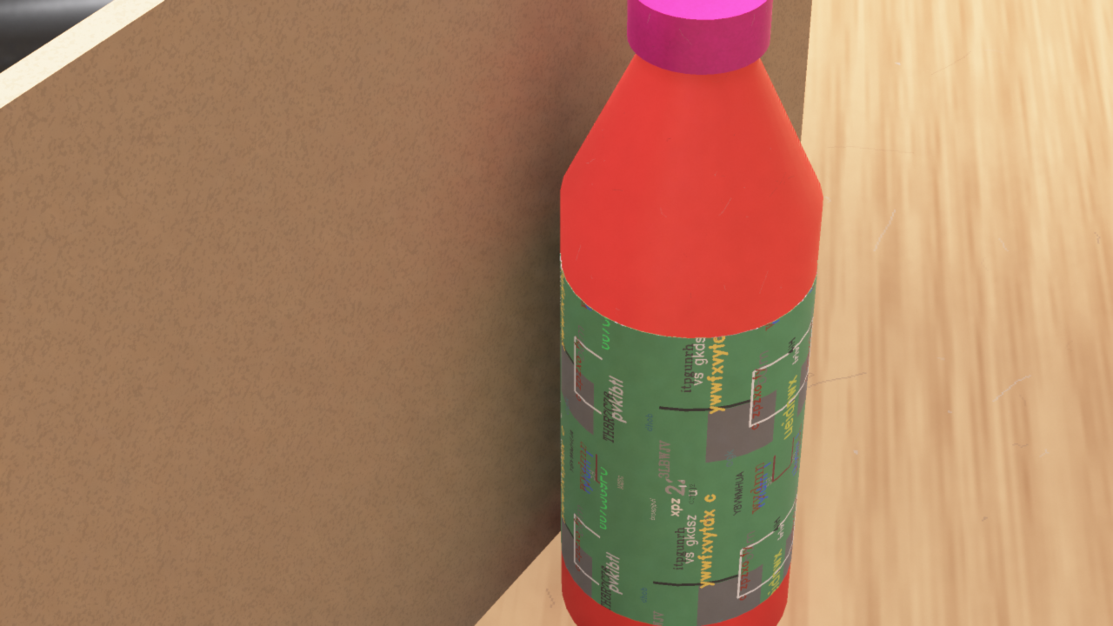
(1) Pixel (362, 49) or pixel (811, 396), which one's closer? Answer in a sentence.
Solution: Looking at pixel (811, 396) and pixel (362, 49), what sits nearer the lens is pixel (362, 49).
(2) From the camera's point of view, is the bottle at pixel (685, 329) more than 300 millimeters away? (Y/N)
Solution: Y.
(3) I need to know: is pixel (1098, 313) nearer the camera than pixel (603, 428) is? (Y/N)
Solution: N.
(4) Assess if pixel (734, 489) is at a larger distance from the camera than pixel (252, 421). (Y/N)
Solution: Y.
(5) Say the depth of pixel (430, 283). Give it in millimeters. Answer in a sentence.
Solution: The picture puts pixel (430, 283) at a depth of 470 millimeters.
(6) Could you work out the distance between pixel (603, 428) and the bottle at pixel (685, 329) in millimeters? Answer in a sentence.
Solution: In the real scene, pixel (603, 428) and the bottle at pixel (685, 329) are separated by 39 millimeters, point to point.
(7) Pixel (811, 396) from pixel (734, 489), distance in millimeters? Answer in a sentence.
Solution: The distance separating pixel (811, 396) and pixel (734, 489) is roughly 120 millimeters.
